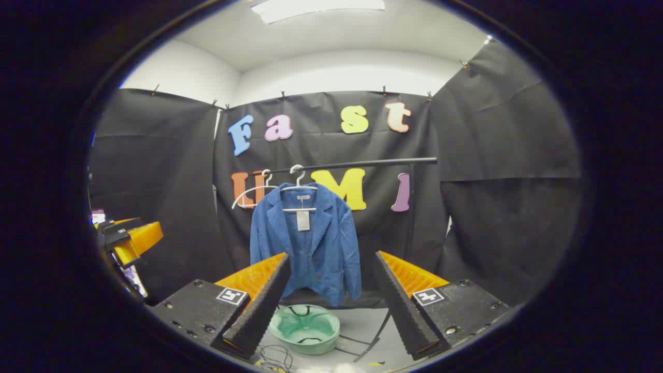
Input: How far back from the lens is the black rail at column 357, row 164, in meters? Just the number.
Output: 0.508
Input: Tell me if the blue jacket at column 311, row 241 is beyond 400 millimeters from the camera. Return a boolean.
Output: True
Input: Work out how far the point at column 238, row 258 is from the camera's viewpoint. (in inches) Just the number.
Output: 44.0
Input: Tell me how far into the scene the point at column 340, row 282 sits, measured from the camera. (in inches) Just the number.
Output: 24.8
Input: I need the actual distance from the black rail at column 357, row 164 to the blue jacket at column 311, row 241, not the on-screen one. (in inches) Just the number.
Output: 16.7
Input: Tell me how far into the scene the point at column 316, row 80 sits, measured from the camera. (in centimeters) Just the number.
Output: 121.9
